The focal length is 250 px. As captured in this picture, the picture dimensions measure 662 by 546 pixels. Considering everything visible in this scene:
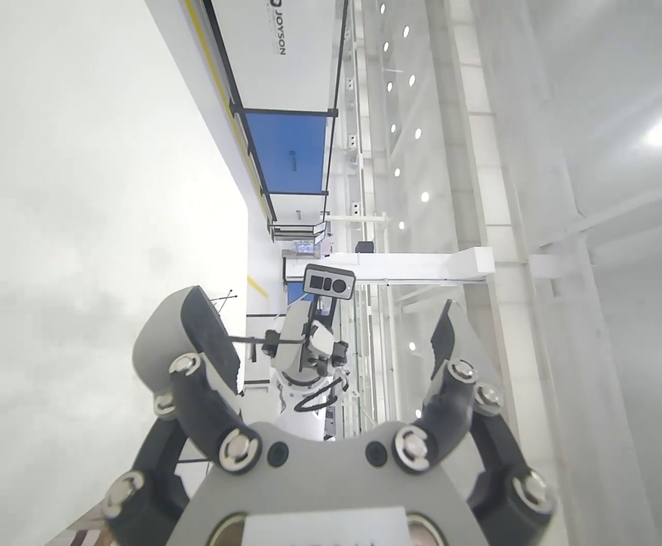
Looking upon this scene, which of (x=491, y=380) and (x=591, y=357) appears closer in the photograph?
(x=491, y=380)

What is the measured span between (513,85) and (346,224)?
9.922 ft

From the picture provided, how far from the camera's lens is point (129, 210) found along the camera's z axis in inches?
10.61

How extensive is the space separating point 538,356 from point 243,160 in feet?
12.562

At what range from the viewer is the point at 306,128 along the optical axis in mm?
2327

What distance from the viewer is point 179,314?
85 millimetres

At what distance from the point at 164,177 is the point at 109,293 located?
0.190 metres

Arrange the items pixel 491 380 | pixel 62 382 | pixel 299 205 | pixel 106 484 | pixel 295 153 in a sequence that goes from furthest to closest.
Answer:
1. pixel 299 205
2. pixel 295 153
3. pixel 106 484
4. pixel 62 382
5. pixel 491 380

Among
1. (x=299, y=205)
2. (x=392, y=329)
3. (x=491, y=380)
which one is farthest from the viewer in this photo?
(x=392, y=329)

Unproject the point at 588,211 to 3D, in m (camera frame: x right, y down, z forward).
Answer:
(2.434, -0.708, 2.082)

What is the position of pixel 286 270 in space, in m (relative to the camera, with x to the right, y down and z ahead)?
(-0.757, -0.327, 4.539)

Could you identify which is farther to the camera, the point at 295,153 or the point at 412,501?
the point at 295,153

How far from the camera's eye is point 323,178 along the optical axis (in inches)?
122.58

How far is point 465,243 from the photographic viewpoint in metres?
3.259

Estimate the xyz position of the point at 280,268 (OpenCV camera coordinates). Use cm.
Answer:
(-88.1, -36.9, 456.1)

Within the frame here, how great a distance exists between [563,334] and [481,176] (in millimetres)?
1971

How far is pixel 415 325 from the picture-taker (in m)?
4.356

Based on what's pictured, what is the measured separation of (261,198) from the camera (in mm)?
3457

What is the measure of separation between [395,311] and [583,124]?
11.921ft

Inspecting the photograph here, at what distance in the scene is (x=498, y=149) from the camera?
288.6 cm

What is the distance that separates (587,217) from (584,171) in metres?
0.429

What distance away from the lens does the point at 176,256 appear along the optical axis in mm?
373
